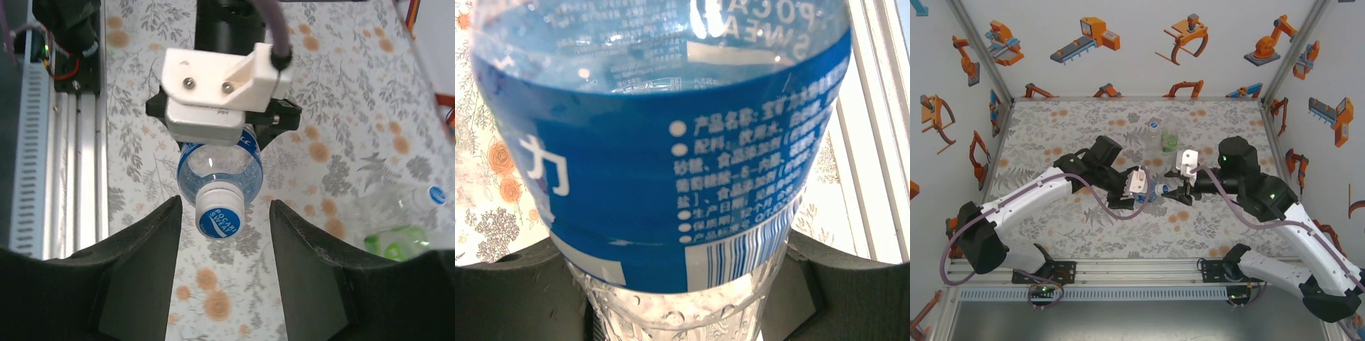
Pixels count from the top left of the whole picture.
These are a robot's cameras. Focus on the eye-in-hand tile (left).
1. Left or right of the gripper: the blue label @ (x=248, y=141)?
right
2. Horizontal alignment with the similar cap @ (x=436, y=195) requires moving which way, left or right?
right
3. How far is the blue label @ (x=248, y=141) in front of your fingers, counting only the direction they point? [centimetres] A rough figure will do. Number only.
7
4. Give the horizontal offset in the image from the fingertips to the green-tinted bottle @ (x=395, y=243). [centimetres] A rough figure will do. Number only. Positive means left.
-25
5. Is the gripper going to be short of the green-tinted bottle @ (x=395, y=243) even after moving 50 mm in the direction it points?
yes
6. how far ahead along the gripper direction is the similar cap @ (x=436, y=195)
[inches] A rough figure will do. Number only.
5
